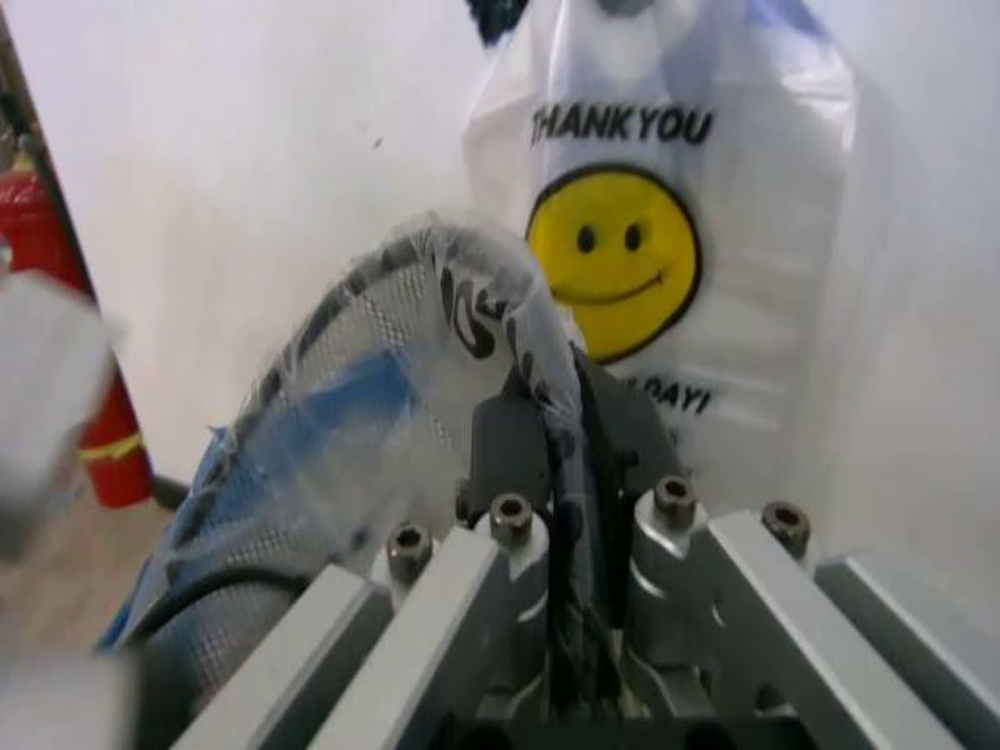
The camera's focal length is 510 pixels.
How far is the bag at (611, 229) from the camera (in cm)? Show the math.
Real span: about 25.8 cm
Opposite edges: (480, 207), (825, 267)
Span in the image = sqrt((825 - 480)^2 + (267 - 207)^2) = 350 px
Distance = focal length * real span / span in the image = 510 * 25.8 / 350 = 37.6 cm
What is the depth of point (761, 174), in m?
0.339
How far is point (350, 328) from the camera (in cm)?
16.9
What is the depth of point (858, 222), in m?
0.348
